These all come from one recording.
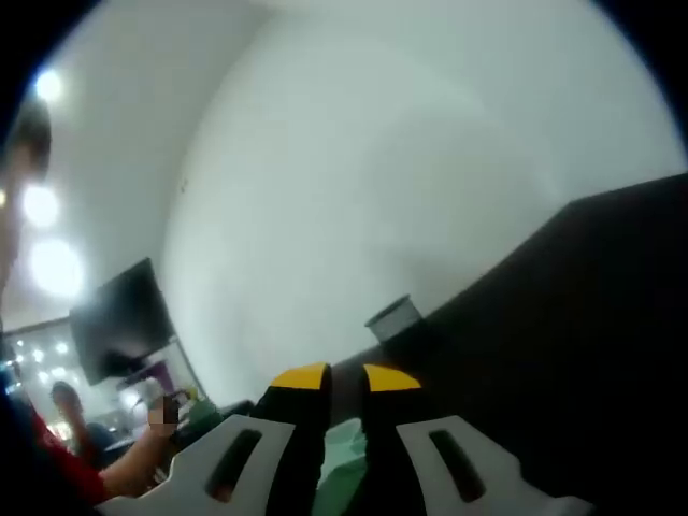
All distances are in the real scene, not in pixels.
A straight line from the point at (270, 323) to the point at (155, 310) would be 52.0 cm long.
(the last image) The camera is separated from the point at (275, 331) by 95.5 cm.
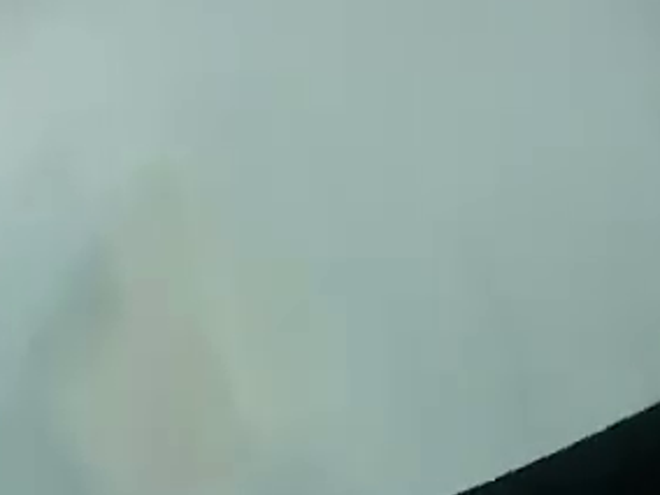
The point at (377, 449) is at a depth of 51.7 cm.
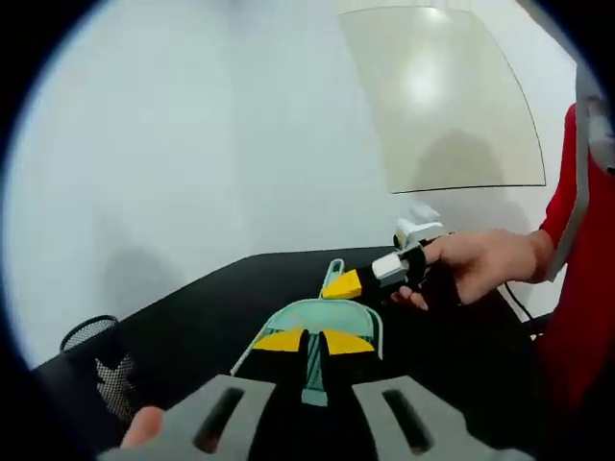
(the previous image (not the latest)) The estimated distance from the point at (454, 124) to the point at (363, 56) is 14.7 cm.
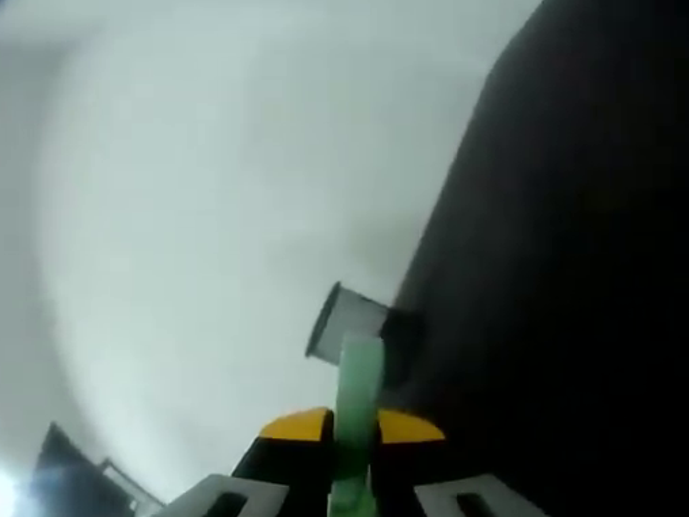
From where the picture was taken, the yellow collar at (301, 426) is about 9.0 cm away.
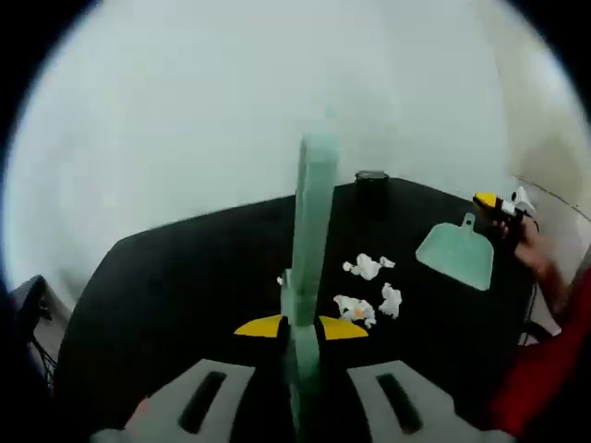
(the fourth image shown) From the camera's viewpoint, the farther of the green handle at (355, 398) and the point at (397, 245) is the point at (397, 245).
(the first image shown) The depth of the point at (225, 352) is 133.5 cm.
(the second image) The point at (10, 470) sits 60.6 cm from the camera.
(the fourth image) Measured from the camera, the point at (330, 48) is 44.3 cm away.
